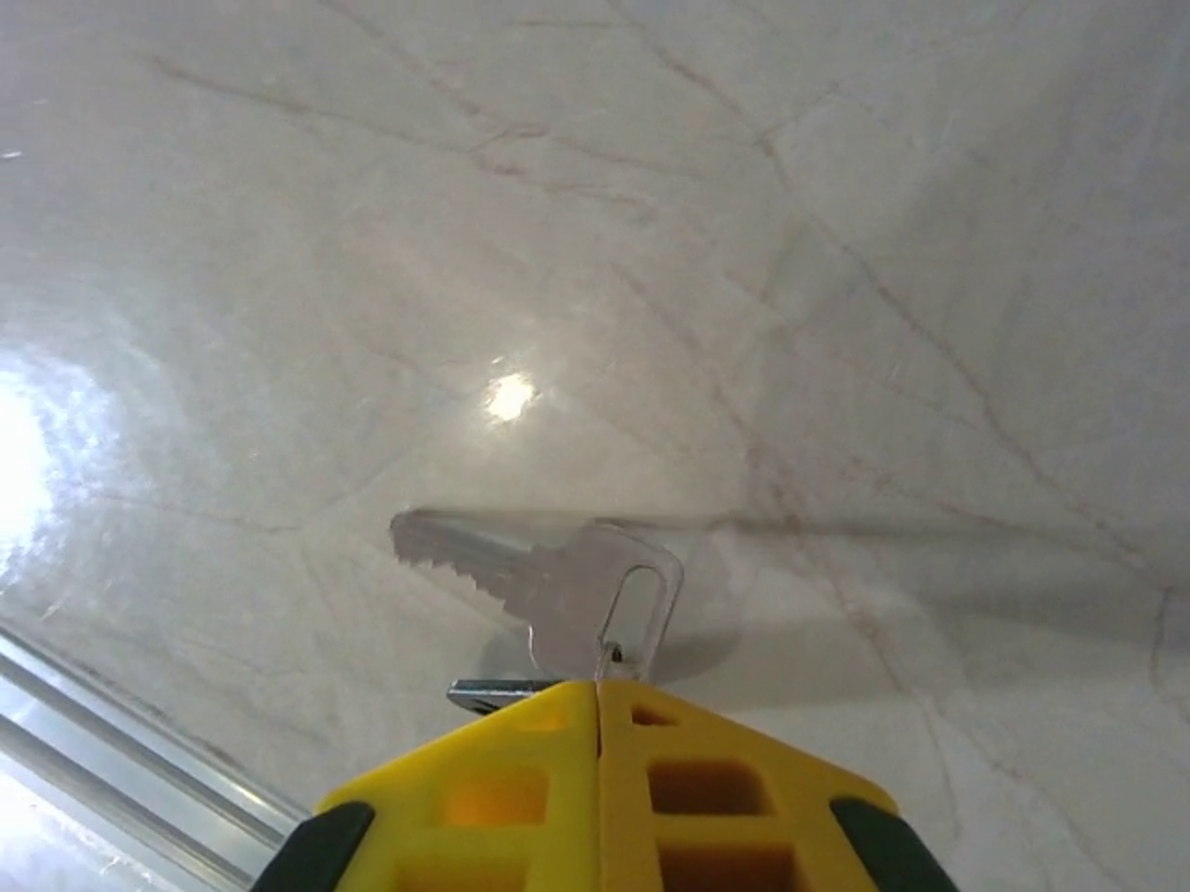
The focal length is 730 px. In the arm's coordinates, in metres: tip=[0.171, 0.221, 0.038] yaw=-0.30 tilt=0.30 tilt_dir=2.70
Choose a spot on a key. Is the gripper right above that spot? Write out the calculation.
Key: pixel (564, 590)
Spot straight below the gripper: (652, 588)
Gap right in the image: about -0.015 m
Gap up in the image: about -0.003 m
Image right, in the arm's axes = (cos(yaw), sin(yaw)) = (cos(-0.30), sin(-0.30)) = (0.955, -0.296)
Image up, in the arm's axes = (-sin(yaw), cos(yaw)) = (0.296, 0.955)
Move = gap right * image right + gap up * image up = -0.015 * (0.955, -0.296) + (-0.003) * (0.296, 0.955) = (-0.015, 0.002) m
Goal = tip + move = (0.171, 0.221) + (-0.015, 0.002) = (0.156, 0.223) m
Length of the move = sqrt((-0.015)^2 + 0.002^2) = 0.015 m
Lined up (within 0.02 m)? 0.015 < 0.02, so yes
